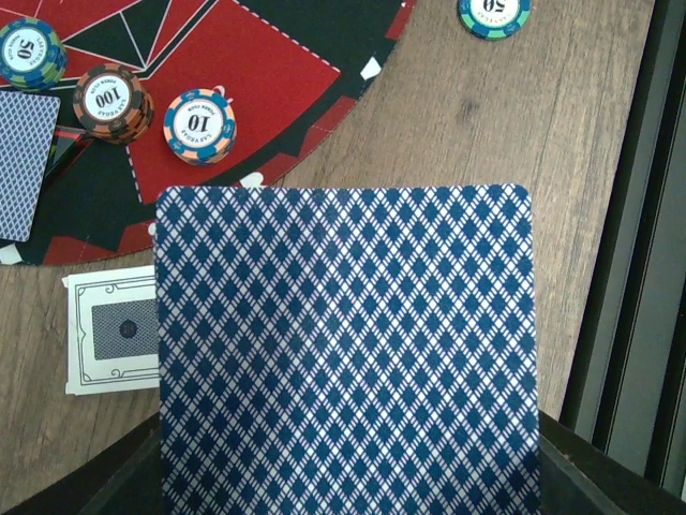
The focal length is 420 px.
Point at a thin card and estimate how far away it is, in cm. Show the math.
Position in the image: (113, 311)
Opposite edges: (111, 271), (112, 391)
Size in pixels = sqrt((112 - 111)^2 + (391 - 271)^2) = 120 px
Actual size ≈ 6.3 cm
Depth = focal length * actual size / size in pixels = 420 * 6.3 / 120 = 22.1 cm
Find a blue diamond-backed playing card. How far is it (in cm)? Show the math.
Position in the image: (348, 329)
Opposite edges: (159, 351), (534, 349)
Size in pixels = sqrt((534 - 159)^2 + (351 - 349)^2) = 375 px
Actual size ≈ 6.0 cm
Depth = focal length * actual size / size in pixels = 420 * 6.0 / 375 = 6.7 cm
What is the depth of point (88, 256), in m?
0.243
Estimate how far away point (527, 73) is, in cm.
23.9
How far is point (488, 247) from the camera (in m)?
0.069
